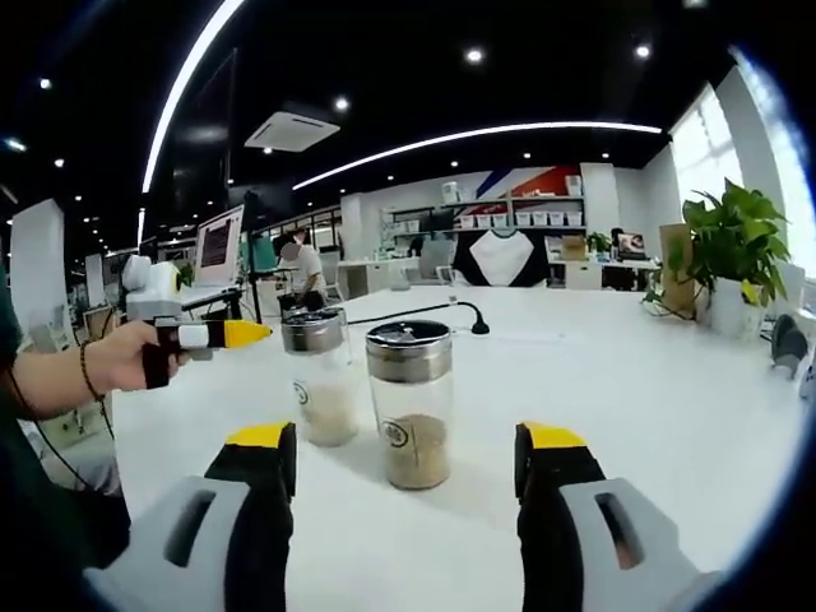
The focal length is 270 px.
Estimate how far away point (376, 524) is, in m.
0.136
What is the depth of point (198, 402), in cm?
28.0
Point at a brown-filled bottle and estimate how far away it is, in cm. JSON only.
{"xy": [411, 406], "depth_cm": 15.1}
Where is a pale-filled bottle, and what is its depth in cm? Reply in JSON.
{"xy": [320, 380], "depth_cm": 20.8}
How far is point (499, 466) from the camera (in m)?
0.181
